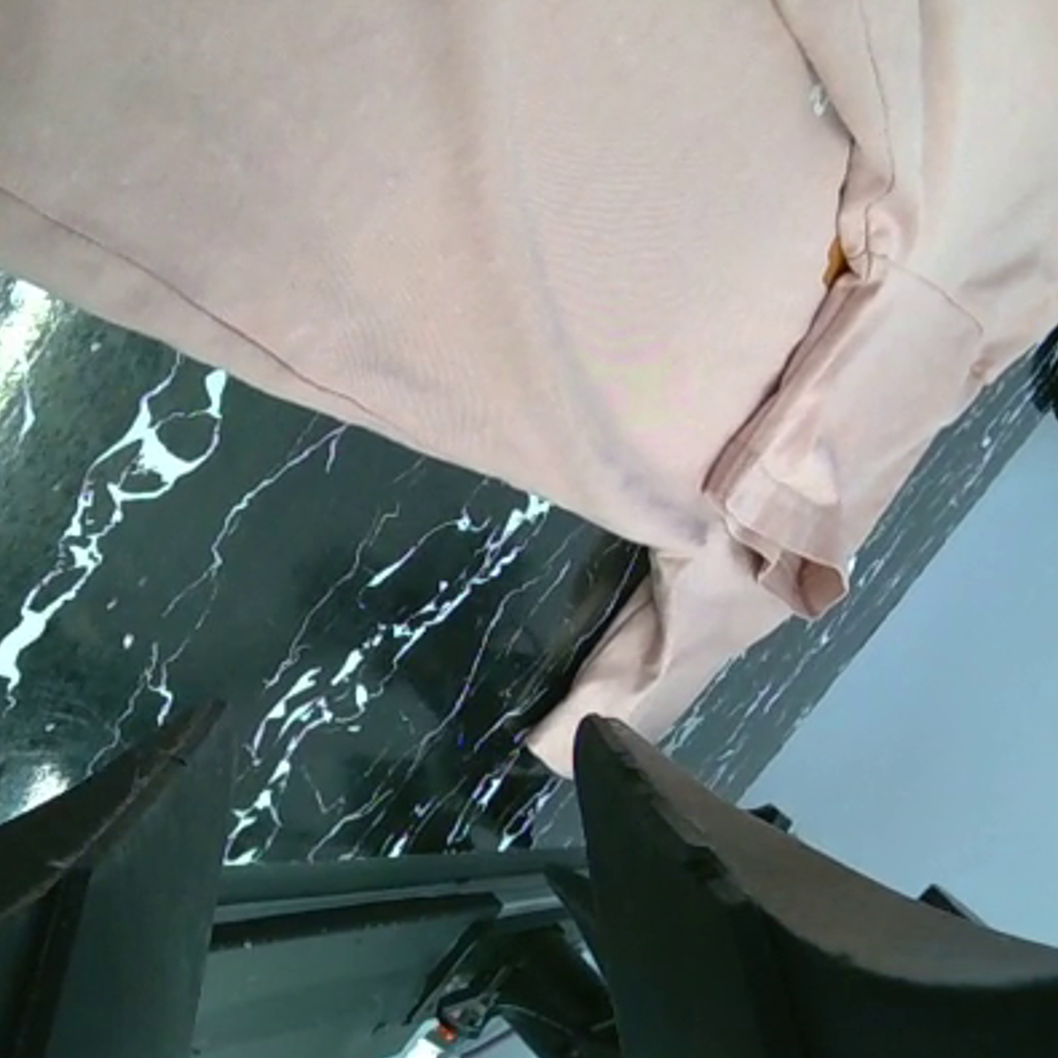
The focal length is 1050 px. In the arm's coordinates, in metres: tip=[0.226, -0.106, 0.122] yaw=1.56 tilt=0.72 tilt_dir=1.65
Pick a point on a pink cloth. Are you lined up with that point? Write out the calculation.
Pink cloth: pixel (502, 202)
Going straight down, the gripper lands at: (39, 371)
Gap right in the image ≈ 0.119 m
Gap up in the image ≈ 0.002 m
Image right, in the arm's axes = (cos(yaw), sin(yaw)) = (cos(1.56), sin(1.56)) = (0.011, 1.000)
Image up, in the arm's axes = (-sin(yaw), cos(yaw)) = (-1.000, 0.011)
Move = gap right × image right + gap up × image up = 0.119 × (0.011, 1.000) + 0.002 × (-1.000, 0.011) = (-0.001, 0.119) m
Goal = tip + move = (0.226, -0.106) + (-0.001, 0.119) = (0.225, 0.013) m
Length of the move = √((-0.001)² + 0.119²) = 0.119 m
Lined up (within 0.02 m)? 0.119 ≥ 0.02, so no
